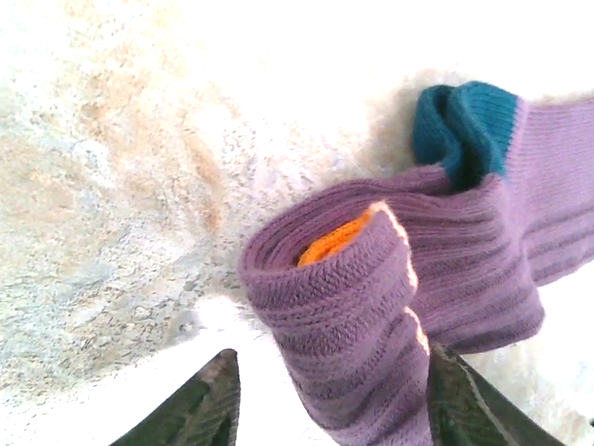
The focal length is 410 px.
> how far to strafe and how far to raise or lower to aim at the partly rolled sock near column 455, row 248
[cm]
right 4 / up 1
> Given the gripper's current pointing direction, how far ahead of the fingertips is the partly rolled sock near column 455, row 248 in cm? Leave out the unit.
4
